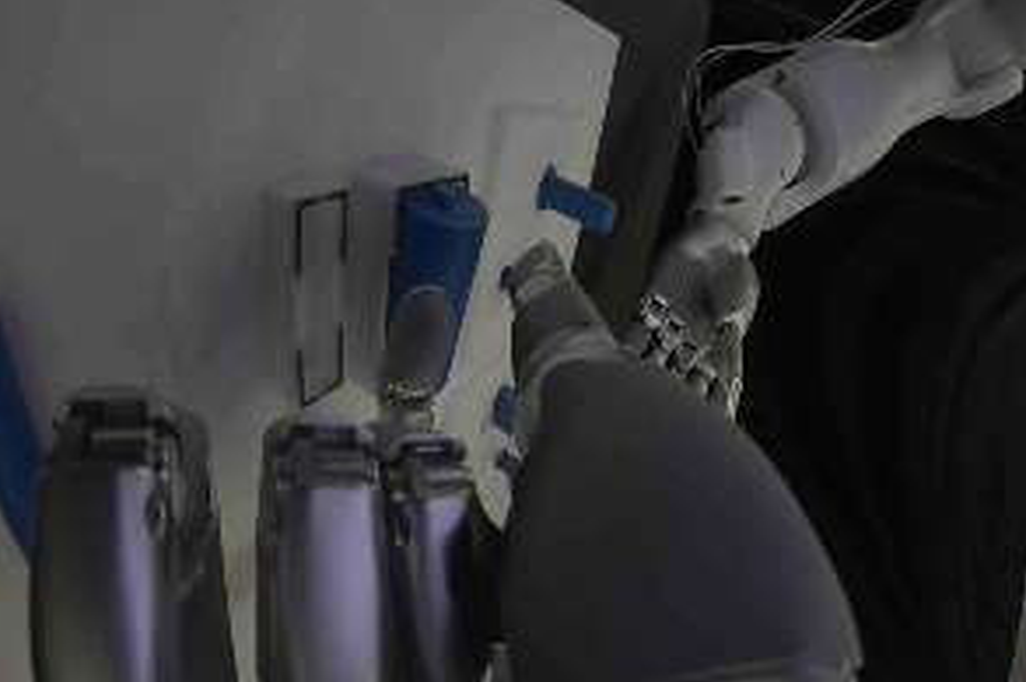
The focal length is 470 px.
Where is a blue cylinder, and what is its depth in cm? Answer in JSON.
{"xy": [439, 229], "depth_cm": 13.6}
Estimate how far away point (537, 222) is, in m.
0.27
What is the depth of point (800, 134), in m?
0.36
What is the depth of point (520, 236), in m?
0.25
